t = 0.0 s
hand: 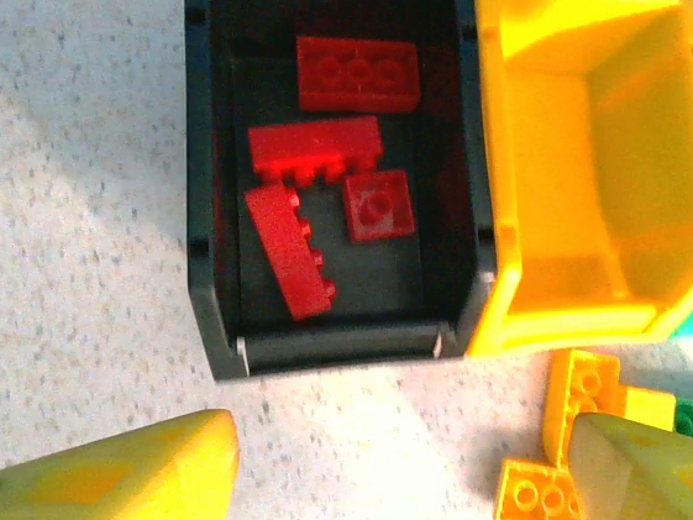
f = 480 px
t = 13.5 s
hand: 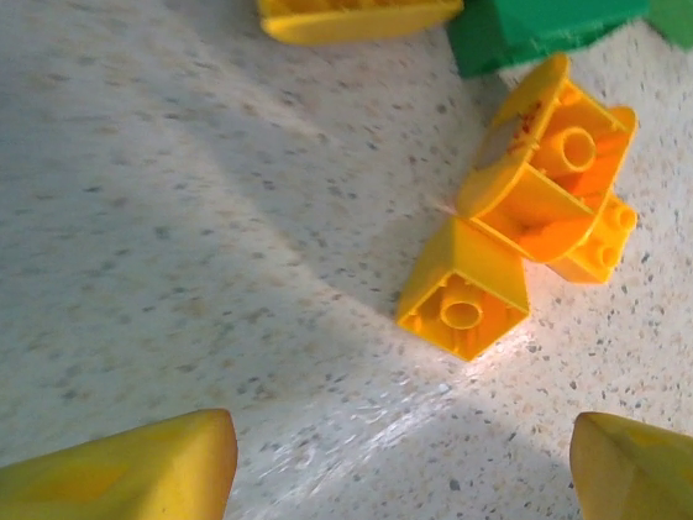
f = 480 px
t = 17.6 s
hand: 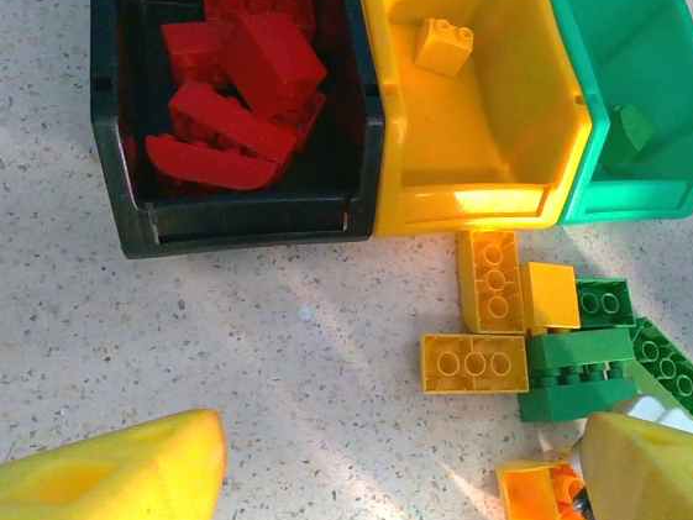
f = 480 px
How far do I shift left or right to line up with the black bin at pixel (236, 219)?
left 80mm

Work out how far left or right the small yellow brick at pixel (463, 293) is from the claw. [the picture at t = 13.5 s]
right 19mm

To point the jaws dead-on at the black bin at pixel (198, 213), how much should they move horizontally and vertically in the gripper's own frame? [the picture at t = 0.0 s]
left 76mm, then up 8mm

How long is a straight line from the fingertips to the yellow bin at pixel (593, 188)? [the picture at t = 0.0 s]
255mm

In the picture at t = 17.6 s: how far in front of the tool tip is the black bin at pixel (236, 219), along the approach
146mm

